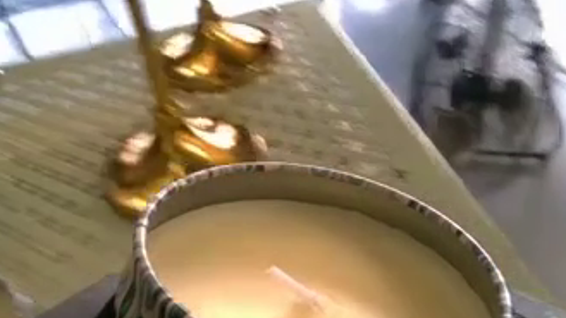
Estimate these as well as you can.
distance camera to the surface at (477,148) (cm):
159.8
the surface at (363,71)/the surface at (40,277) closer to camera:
surface at (40,277)
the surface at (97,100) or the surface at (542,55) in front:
surface at (97,100)
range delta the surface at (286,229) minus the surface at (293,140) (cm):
-13.5
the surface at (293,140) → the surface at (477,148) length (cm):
145.9
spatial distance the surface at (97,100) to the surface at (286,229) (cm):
21.6
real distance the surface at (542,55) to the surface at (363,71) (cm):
157.6
